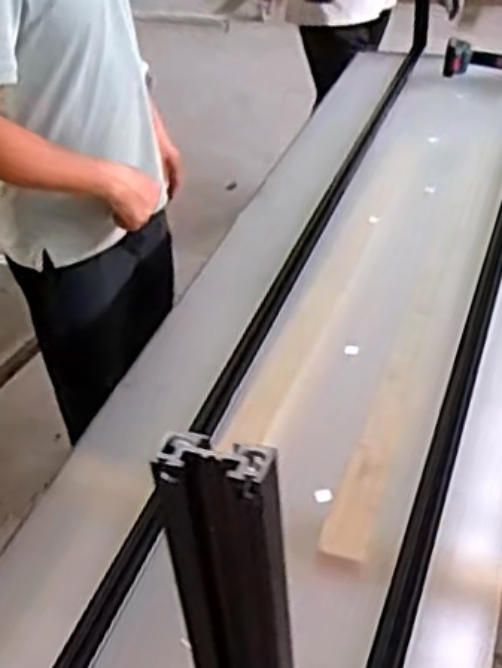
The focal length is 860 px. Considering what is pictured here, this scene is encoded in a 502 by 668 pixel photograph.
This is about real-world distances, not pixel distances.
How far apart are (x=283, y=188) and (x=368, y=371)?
609 millimetres

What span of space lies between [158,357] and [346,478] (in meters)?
0.390

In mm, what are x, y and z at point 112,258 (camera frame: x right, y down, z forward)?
(-272, -147, 1740)

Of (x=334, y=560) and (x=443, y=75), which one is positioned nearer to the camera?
(x=334, y=560)

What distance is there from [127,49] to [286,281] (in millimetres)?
484

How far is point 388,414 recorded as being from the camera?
1.191 meters

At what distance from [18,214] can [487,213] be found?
33.56 inches

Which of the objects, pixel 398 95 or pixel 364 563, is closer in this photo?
pixel 364 563

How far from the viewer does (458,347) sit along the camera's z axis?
50.70 inches

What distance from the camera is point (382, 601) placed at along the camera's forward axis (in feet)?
3.007

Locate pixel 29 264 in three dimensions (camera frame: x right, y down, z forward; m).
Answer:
(-0.404, -0.125, 1.618)

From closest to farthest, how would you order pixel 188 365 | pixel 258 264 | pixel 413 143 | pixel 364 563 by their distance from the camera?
pixel 364 563
pixel 188 365
pixel 258 264
pixel 413 143

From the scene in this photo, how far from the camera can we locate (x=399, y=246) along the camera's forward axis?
5.082ft

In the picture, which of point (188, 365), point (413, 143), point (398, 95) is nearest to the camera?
point (188, 365)

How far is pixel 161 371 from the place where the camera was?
134.0cm

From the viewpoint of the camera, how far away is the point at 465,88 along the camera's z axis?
2165 millimetres

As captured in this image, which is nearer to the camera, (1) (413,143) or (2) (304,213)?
(2) (304,213)

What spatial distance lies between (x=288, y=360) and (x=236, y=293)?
0.194m

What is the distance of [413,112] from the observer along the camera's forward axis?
2057 millimetres

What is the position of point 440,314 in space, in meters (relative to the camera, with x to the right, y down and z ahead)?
(0.300, -0.030, 1.365)

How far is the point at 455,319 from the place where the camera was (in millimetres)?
1348

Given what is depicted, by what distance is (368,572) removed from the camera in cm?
99.4

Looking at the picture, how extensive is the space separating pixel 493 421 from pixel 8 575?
2.141 feet
